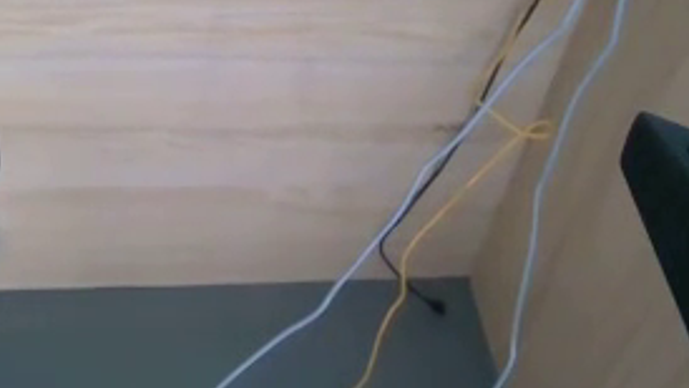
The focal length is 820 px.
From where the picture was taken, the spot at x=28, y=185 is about 98 cm away.
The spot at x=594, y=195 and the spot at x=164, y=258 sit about 55 cm from each other.
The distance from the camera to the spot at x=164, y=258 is 113 cm.
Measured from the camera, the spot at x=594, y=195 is 93 cm away.
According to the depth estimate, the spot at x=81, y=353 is 109 cm from the camera.
